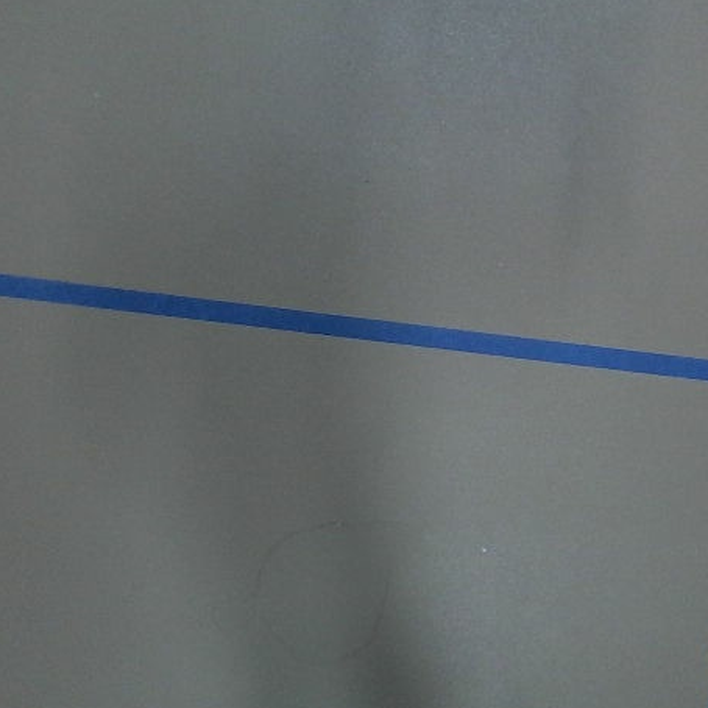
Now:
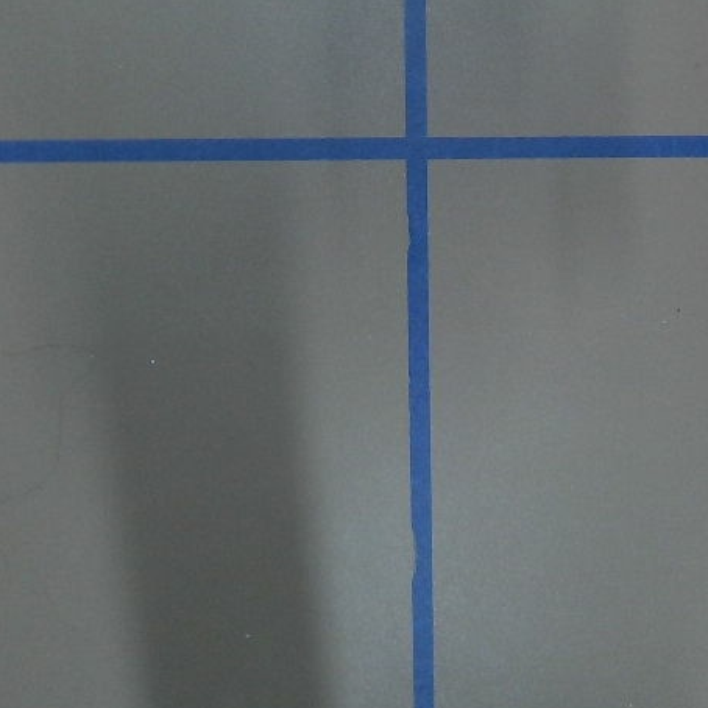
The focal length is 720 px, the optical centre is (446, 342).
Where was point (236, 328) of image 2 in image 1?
[568, 527]
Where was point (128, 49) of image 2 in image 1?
[511, 248]
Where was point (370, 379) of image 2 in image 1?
[688, 593]
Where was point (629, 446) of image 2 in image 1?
out of view
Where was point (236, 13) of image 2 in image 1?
[619, 227]
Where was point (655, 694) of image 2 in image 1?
out of view
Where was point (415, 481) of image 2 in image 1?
out of view
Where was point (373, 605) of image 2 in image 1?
out of view
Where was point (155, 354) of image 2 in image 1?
[487, 543]
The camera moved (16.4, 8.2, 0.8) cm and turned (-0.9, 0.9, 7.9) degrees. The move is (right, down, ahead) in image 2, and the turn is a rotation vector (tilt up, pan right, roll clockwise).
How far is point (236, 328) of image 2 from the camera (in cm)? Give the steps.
Match in image 1: (568, 527)
Lens distortion: small
Corrected for the turn = (568, 527) rotated by (0.9, -0.9, -7.9) degrees = (579, 497)
Shift in x = 579 - 236 = 343 px
Pixels from centre = 579 - 446 = 133 px
Depth = (focal length · move right - pixels from centre · move ahead) / shift = (720 · 16.4 - 133 · 0.8) / 343 = (11808 - 106.4) / 343 = 11701.6 / 343 = 34.1 cm
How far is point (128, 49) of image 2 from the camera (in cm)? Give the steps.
Match in image 1: (511, 248)
Lens distortion: small
Corrected for the turn = (511, 248) rotated by (0.9, -0.9, -7.9) degrees = (485, 229)
Shift in x = 485 - 128 = 357 px
Pixels from centre = 485 - 446 = 39 px
Depth = (focal length · move right - pixels from centre · move ahead) / shift = (720 · 16.4 - 39 · 0.8) / 357 = (11808 - 31.2) / 357 = 11776.8 / 357 = 33.0 cm
